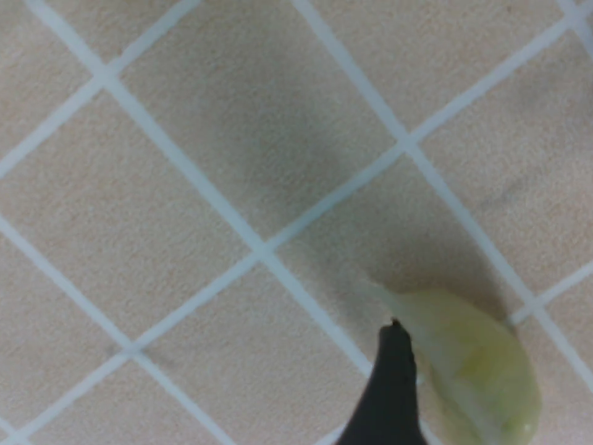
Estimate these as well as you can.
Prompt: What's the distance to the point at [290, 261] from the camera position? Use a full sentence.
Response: The camera sees the point at [290, 261] at a depth of 13.1 cm.

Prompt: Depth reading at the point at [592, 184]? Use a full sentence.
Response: From where the picture was taken, the point at [592, 184] is about 12.2 cm away.

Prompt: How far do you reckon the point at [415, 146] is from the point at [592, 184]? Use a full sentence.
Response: Measured in 3D, the distance from the point at [415, 146] to the point at [592, 184] is 4.1 cm.

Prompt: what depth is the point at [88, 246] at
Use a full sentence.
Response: As far as I can tell, the point at [88, 246] is 13.4 cm from the camera.

